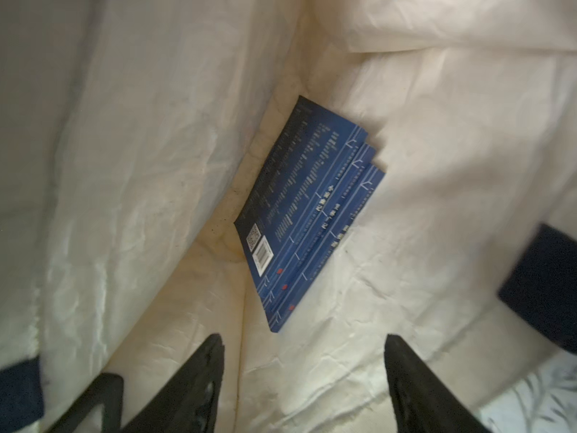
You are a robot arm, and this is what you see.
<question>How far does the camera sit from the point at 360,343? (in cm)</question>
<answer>17.9 centimetres</answer>
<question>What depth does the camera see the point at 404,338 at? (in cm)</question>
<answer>15.4 centimetres</answer>
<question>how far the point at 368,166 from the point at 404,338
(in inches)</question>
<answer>4.5 inches</answer>
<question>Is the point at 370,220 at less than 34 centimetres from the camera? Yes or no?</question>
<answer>yes</answer>
